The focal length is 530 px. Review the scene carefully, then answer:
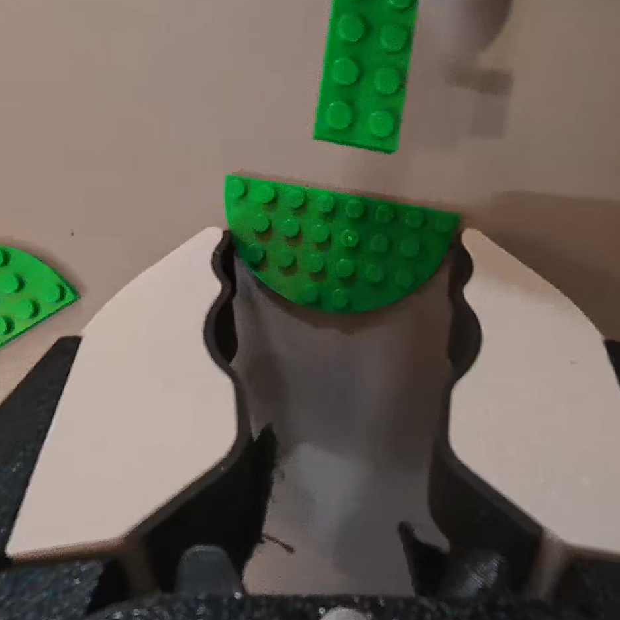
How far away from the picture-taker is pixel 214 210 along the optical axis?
0.147 m

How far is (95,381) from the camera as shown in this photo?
0.279ft

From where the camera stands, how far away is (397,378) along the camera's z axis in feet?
0.474

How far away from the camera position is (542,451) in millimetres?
72

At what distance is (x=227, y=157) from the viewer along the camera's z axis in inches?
5.79

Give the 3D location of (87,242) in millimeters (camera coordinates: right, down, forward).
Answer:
(-61, -19, 149)

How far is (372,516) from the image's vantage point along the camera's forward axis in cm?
14.5

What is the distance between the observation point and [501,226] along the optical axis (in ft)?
0.469

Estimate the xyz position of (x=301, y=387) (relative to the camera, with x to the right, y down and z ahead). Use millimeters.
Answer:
(-2, 20, 146)

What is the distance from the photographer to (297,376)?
14.6cm
